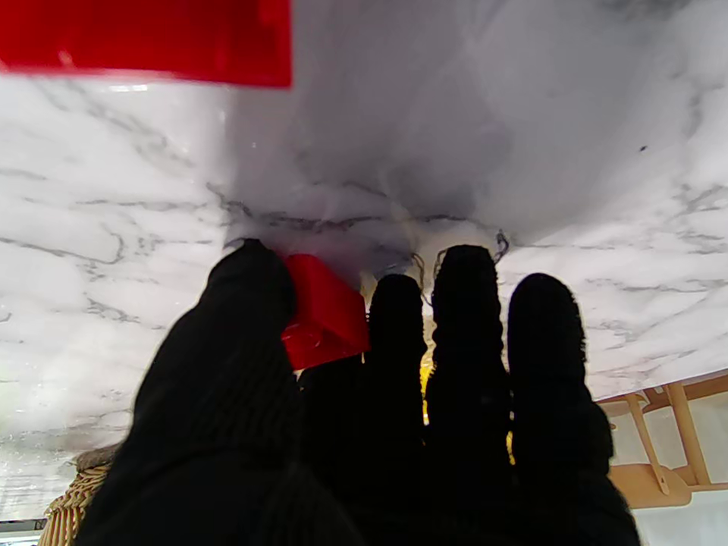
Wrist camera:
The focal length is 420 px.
Q1. Ranking the point at column 10, row 514 and the point at column 55, row 431 by distance from the camera, which comes out farther? Reply in plain English.
A1. From the camera's viewpoint, the farther of the point at column 10, row 514 and the point at column 55, row 431 is the point at column 10, row 514.

Q2. Along the viewing direction, how far away is the point at column 433, row 57? Answer in centimetres. Reply in plain English.
A2. The scene depth at the point at column 433, row 57 is 7.4 cm.

Q3. How far does the point at column 433, row 57 sit from the point at column 133, row 337? Answer in centimetres. Reply in plain English.
A3. distance from the point at column 133, row 337 to the point at column 433, row 57 is roughly 14.2 cm

